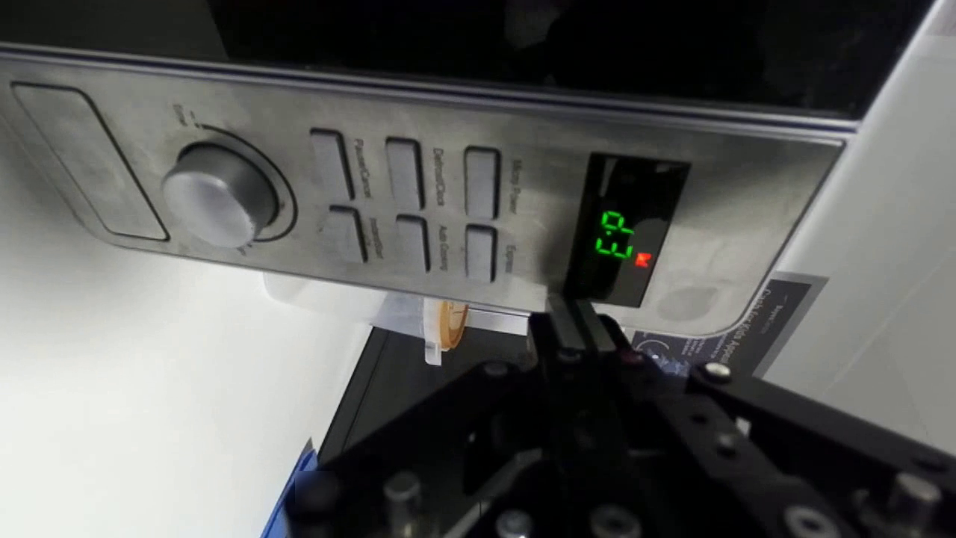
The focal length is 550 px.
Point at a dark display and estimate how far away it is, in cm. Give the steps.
Location: (632, 187)
Opposite edges: (579, 220), (664, 237)
Span in pixels = √((664 - 579)² + (237 - 220)²) = 87 px
Actual span ≈ 2.4 cm
Distance from the camera = focal length × actual span / span in pixels = 550 × 2.4 / 87 = 15.2 cm
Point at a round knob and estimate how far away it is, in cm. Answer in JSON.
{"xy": [217, 189], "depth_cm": 15.7}
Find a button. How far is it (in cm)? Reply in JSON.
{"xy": [482, 158], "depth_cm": 14.3}
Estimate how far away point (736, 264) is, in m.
0.153
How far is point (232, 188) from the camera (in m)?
0.158
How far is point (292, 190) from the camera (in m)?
0.168
